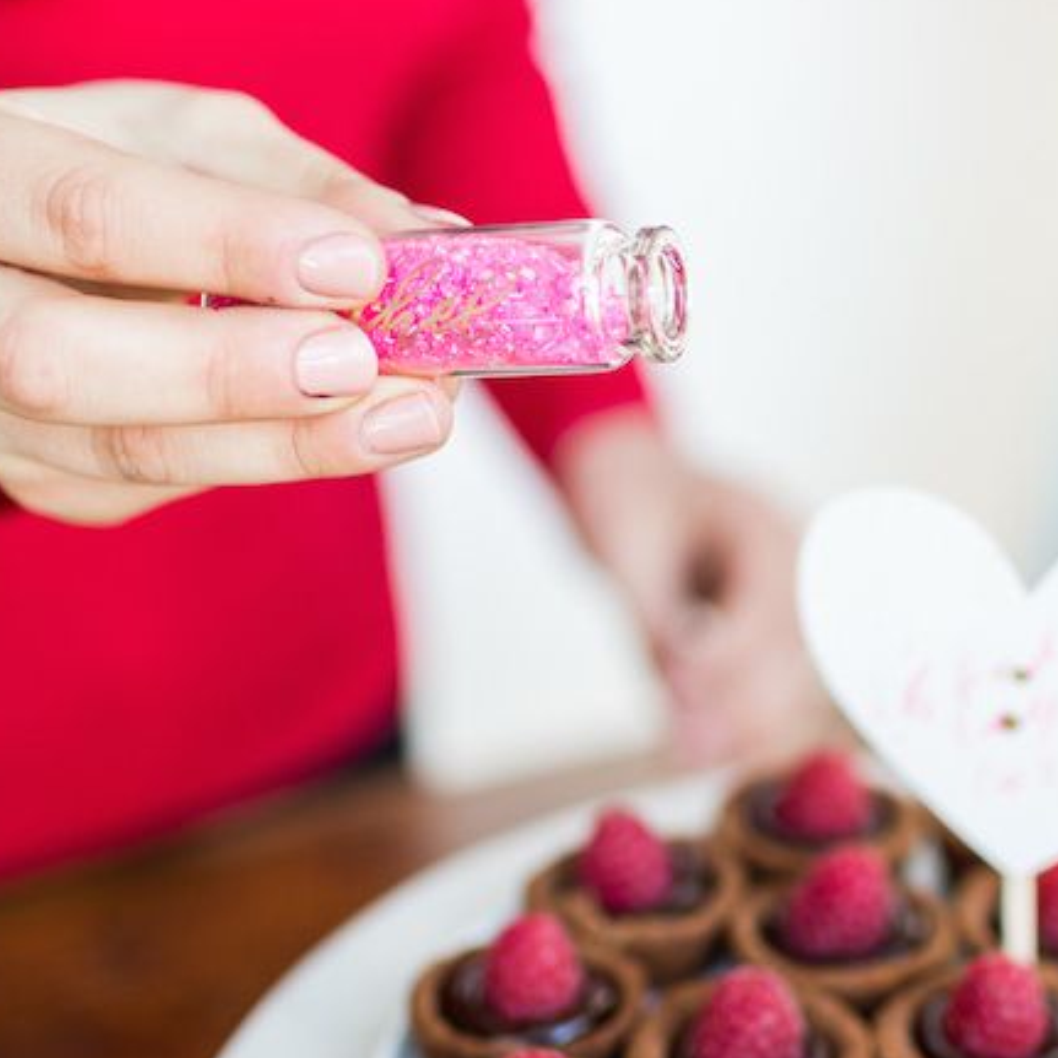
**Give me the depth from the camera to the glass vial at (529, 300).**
Somewhere near 44.1 cm.

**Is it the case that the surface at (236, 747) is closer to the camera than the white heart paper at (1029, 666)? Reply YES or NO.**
NO

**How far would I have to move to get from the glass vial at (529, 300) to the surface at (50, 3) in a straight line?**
My estimate is 23.0 cm.

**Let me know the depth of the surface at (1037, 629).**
52.3 cm or so.

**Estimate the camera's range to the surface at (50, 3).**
Roughly 62.7 cm from the viewpoint.

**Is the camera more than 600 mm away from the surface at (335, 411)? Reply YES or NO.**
NO

